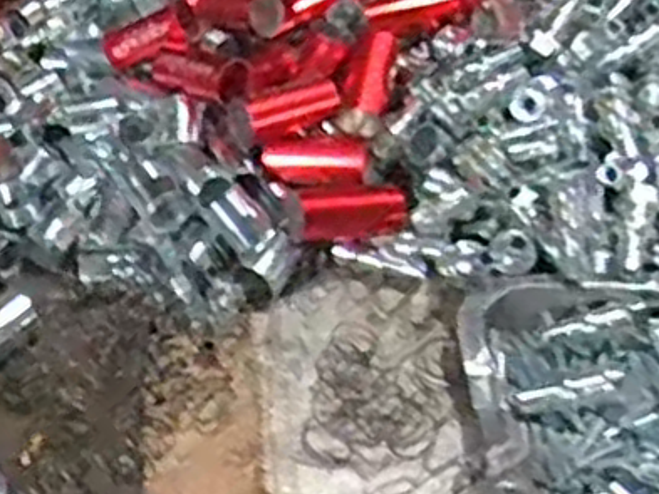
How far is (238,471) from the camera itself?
527 mm

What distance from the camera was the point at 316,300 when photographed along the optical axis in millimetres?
605

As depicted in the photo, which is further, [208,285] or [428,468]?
[208,285]

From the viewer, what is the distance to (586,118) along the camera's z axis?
599mm

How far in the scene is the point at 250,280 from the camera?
596 millimetres

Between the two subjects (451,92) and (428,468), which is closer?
(428,468)

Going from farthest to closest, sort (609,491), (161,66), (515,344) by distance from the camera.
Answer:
(161,66) → (515,344) → (609,491)

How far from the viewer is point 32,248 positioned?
2.046 feet

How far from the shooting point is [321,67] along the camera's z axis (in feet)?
2.219

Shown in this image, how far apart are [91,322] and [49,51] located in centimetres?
30.9

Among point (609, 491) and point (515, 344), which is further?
point (515, 344)

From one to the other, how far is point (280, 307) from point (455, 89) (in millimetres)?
165

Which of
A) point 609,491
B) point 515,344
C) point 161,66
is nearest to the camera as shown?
point 609,491

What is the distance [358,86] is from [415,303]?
155 mm

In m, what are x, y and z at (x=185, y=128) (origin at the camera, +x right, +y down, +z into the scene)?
(-0.090, -0.074, 0.645)

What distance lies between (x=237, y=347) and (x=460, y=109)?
0.190 metres

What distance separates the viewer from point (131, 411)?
539mm

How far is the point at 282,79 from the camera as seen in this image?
2.297 ft

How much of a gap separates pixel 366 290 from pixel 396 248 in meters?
0.032

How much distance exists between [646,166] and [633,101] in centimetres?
3.7

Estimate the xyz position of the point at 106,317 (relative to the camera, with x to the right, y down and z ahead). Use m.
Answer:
(-0.119, 0.038, 0.552)

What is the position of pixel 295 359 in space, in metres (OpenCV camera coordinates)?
(-0.019, 0.060, 0.576)

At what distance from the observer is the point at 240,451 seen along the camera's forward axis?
1.755 ft
